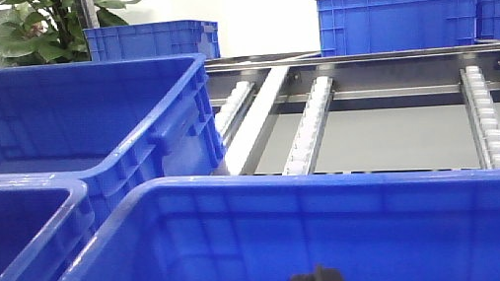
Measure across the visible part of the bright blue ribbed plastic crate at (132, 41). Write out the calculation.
True span ≈ 48.3 cm
Opposite edges: (88, 42), (217, 38)
Span in pixels = √((217 - 88)² + (42 - 38)²) = 129 px
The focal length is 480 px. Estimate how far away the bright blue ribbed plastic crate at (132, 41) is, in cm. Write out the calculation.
Depth = focal length · true span / span in pixels = 480 · 48.3 / 129 = 179.7 cm
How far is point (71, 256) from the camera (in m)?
0.410
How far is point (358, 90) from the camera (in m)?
1.060
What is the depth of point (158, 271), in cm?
43.6
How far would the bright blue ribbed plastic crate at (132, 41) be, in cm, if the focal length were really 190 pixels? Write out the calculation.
Depth = focal length · true span / span in pixels = 190 · 48.3 / 129 = 71.1 cm
